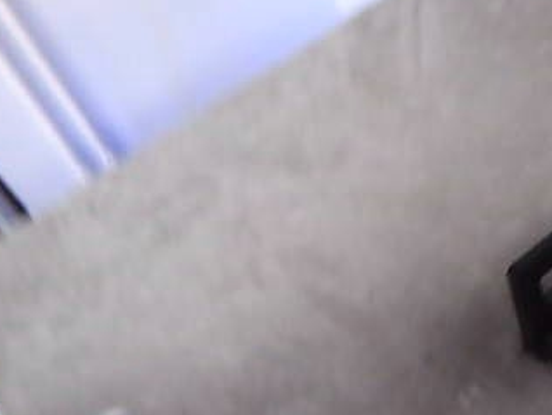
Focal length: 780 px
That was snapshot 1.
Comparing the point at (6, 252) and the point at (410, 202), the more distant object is the point at (6, 252).
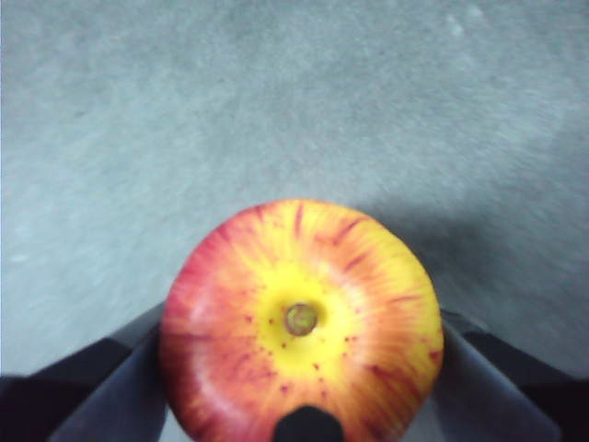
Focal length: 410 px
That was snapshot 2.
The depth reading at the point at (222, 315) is 0.089 meters.
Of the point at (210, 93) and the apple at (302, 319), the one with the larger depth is the point at (210, 93).
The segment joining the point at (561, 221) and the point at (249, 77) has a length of 0.133 meters.
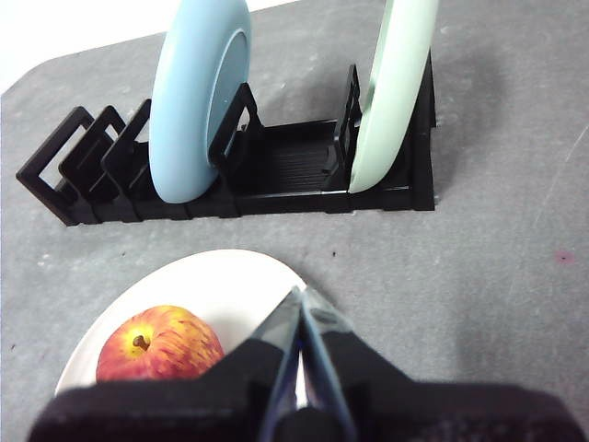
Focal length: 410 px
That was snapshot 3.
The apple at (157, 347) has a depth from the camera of 0.243 meters.
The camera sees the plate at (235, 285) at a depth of 0.332 meters.
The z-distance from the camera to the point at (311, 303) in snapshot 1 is 0.562 meters.
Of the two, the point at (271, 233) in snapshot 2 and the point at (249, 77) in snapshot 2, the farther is the point at (249, 77) in snapshot 2.
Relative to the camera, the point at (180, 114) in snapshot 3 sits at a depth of 0.282 meters.
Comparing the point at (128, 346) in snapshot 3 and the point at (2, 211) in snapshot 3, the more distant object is the point at (2, 211) in snapshot 3.
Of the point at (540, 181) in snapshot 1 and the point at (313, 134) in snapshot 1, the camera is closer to the point at (540, 181) in snapshot 1.
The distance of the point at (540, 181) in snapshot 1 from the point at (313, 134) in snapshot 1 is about 0.220 meters.
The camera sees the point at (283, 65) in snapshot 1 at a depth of 0.813 meters.
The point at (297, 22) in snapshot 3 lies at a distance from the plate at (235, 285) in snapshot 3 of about 0.480 meters.
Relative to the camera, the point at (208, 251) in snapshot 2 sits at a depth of 0.097 meters.
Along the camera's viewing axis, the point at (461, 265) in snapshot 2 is 0.156 meters out.
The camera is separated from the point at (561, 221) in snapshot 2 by 0.156 meters.
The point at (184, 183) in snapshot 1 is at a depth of 0.722 meters.
